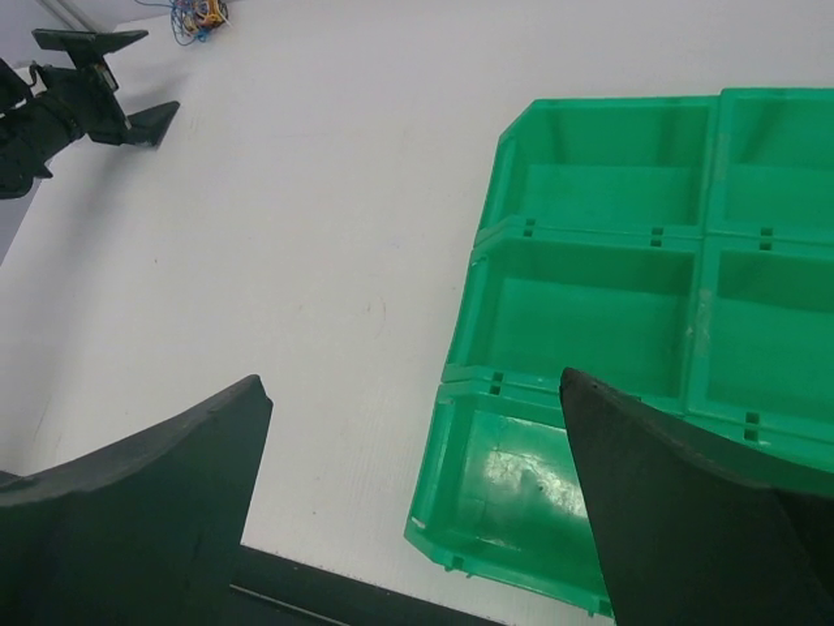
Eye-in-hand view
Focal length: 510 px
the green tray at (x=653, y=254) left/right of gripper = right
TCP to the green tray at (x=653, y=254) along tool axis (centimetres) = 17.7
